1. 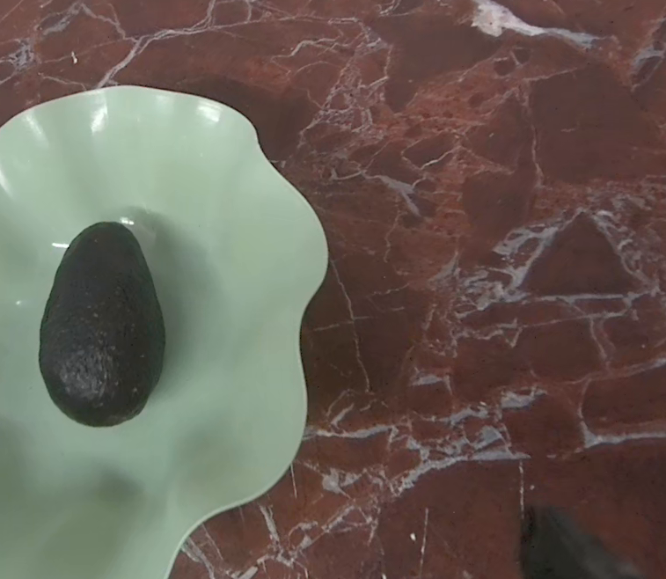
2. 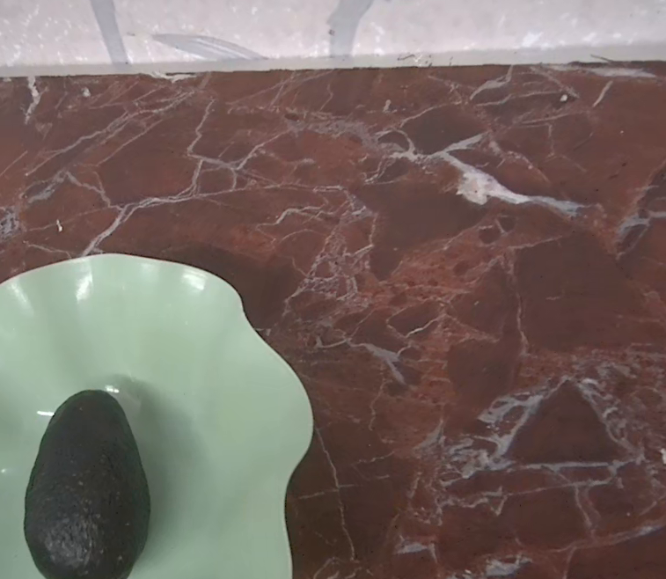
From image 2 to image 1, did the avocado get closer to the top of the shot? yes
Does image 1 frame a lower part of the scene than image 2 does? yes
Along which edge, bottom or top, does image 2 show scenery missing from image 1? top
